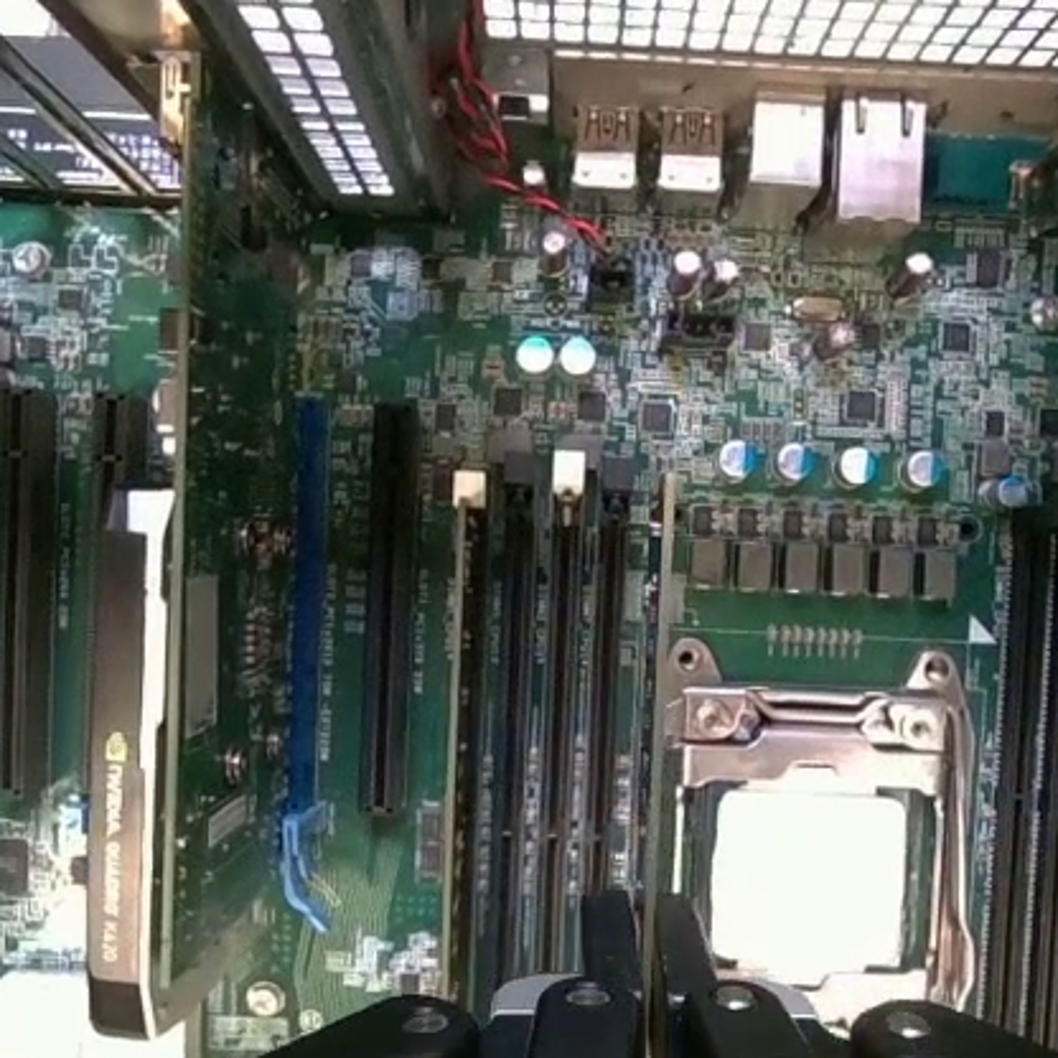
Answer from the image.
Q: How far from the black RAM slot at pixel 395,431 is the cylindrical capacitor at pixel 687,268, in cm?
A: 7.2 centimeters.
